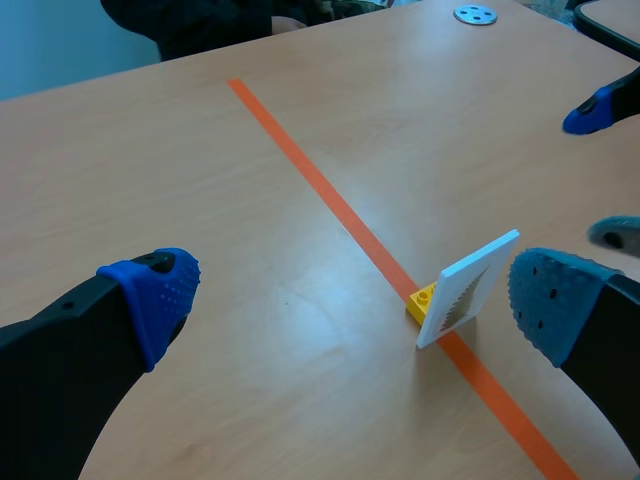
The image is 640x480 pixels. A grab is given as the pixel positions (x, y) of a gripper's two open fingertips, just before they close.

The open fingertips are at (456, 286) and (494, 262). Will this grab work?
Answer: No

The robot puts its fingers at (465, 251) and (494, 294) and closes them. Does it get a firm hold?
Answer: Yes

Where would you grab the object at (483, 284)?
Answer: [[457, 252], [485, 305]]

